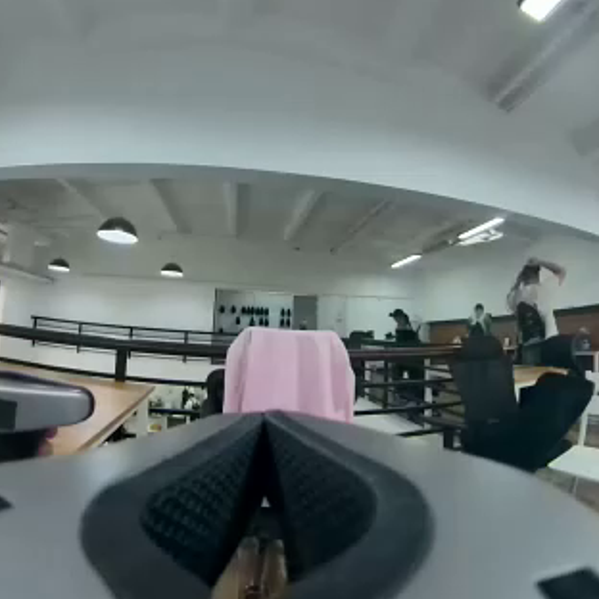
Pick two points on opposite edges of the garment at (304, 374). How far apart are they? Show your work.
Actual span: about 40.2 cm
Edge pixels: (224, 369), (353, 378)
Span in pixels = sqrt((353 - 224)^2 + (378 - 369)^2) = 129 px
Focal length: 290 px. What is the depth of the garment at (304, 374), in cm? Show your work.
Distance = focal length * actual span / span in pixels = 290 * 40.2 / 129 = 90.4 cm
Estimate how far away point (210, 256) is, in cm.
669.2
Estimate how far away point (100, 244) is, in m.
6.410
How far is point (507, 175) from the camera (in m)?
2.271
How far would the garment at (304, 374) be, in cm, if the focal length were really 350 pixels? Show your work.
Distance = focal length * actual span / span in pixels = 350 * 40.2 / 129 = 109.1 cm
